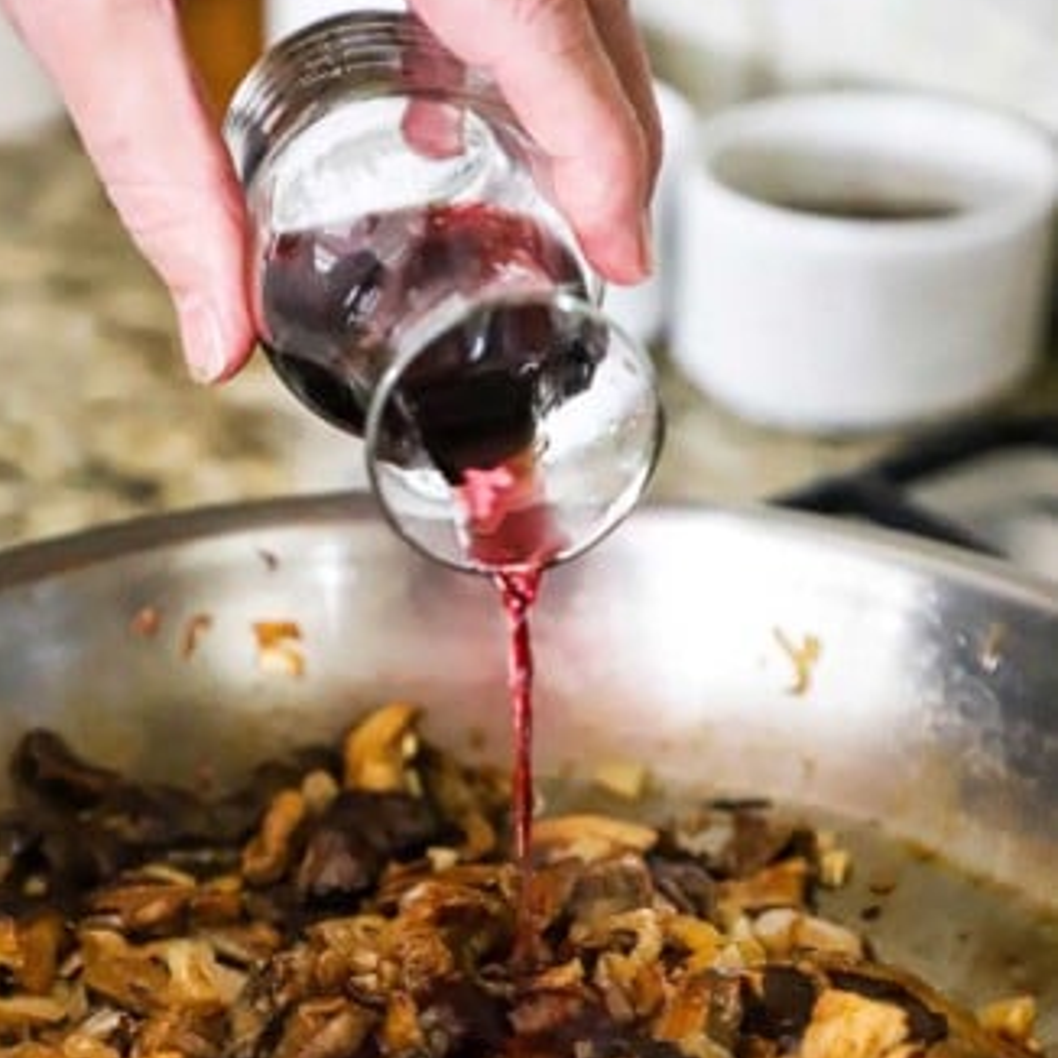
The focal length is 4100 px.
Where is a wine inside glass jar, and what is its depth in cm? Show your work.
Position in the image: (439, 293)
Endpoints: (296, 34), (576, 553)
Apparent span = sqrt((576 - 296)^2 + (553 - 34)^2) = 590 px
Real span ≈ 9.5 cm
Distance = focal length * real span / apparent span = 4100 * 9.5 / 590 = 66.0 cm
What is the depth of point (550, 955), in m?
0.71
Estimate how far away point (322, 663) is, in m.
0.76
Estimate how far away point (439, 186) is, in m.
0.67
